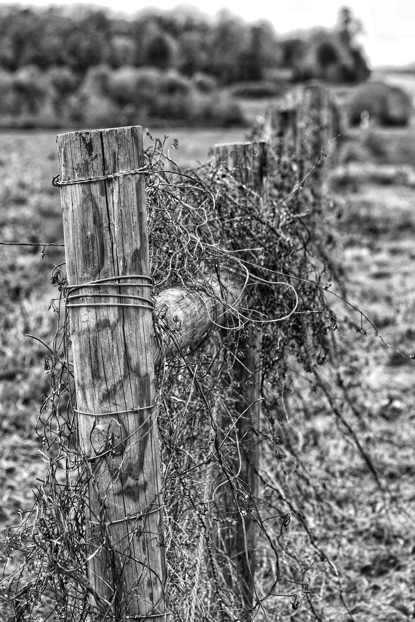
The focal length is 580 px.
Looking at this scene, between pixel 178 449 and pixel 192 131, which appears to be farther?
pixel 192 131

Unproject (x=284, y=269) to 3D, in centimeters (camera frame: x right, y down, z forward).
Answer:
(36, -19, 267)

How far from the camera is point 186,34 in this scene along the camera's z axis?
2215 inches

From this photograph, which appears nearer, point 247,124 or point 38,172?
point 38,172

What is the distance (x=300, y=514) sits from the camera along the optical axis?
8.80 feet

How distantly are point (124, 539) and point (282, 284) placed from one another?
4.45 feet

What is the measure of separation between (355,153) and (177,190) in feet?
70.7

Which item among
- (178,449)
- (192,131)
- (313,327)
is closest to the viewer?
(178,449)

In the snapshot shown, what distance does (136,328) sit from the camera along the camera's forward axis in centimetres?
157

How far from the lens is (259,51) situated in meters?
58.2

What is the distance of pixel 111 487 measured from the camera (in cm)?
156

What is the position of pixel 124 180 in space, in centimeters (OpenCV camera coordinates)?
(-22, -34, 151)

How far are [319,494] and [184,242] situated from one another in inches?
90.9

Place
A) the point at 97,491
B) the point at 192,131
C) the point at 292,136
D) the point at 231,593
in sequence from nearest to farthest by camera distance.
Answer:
the point at 97,491 → the point at 231,593 → the point at 292,136 → the point at 192,131

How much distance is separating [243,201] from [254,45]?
61.9 m

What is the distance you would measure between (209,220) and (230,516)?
134 centimetres

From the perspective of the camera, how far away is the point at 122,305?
5.06ft

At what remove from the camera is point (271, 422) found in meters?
2.47

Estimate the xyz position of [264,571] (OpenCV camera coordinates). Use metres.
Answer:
(0.28, 1.29, 2.87)

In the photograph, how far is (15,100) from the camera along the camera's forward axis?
29469mm

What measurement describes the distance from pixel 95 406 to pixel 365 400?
397cm

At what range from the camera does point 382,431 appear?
4.68 m

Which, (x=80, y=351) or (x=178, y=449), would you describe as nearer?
(x=80, y=351)
